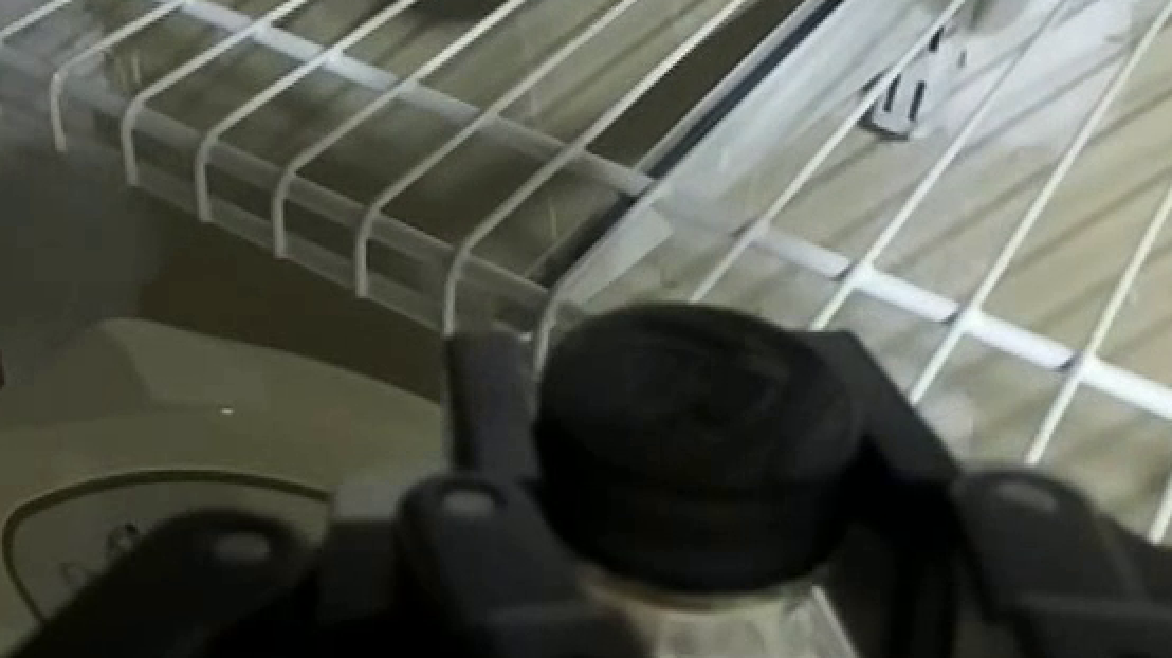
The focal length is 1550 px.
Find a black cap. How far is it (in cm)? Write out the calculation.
Position in the image: (697, 428)
Edge pixels: (535, 427), (847, 472)
Apparent span = √((847 − 535)² + (472 − 427)²) = 315 px
Physical span ≈ 2.8 cm
Depth = focal length × physical span ÷ apparent span = 1550 × 2.8 ÷ 315 = 13.8 cm
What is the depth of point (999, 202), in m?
0.636
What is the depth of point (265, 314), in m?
0.950
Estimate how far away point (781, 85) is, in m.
0.423
